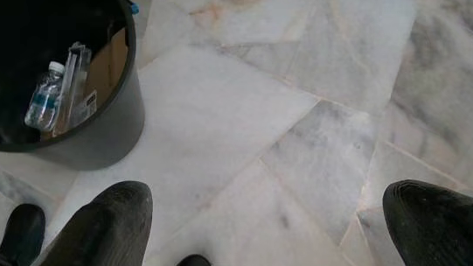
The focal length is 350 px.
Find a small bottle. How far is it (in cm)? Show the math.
Pixel: (42, 115)
Opposite edges: (37, 127), (60, 63)
Span in the image = sqrt((60 - 37)^2 + (127 - 63)^2) = 68 px
Real span: about 12.9 cm
Distance = focal length * real span / span in the image = 350 * 12.9 / 68 = 66.4 cm
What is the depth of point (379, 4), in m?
0.791
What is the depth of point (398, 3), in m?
0.793
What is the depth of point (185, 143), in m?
0.711
